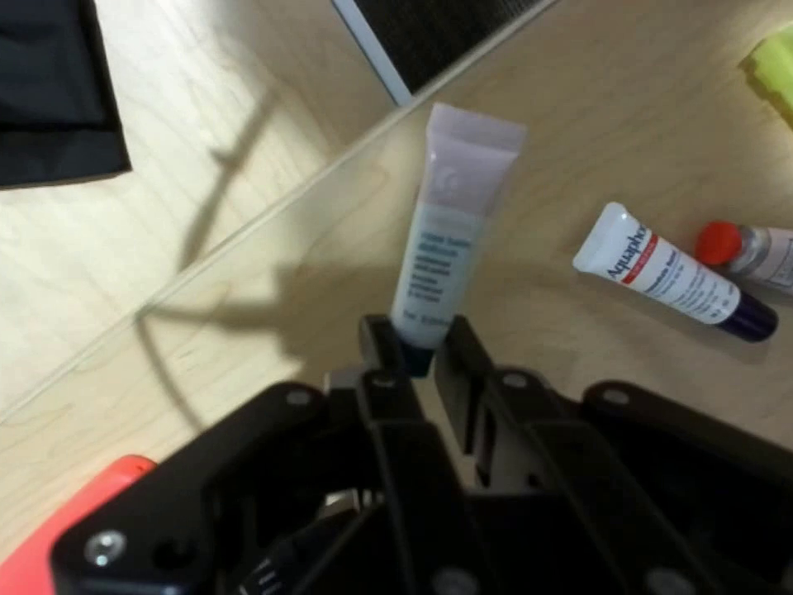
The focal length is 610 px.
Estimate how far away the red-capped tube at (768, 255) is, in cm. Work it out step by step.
Actual span ~ 2.3 cm
Opposite edges: (763, 286), (773, 227)
Apparent span = sqrt((773 - 763)**2 + (286 - 227)**2) = 60 px
Distance = focal length * actual span / apparent span = 610 * 2.3 / 60 = 23.4 cm
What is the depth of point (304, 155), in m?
0.316
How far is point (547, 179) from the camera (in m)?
0.241
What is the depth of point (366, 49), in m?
0.298
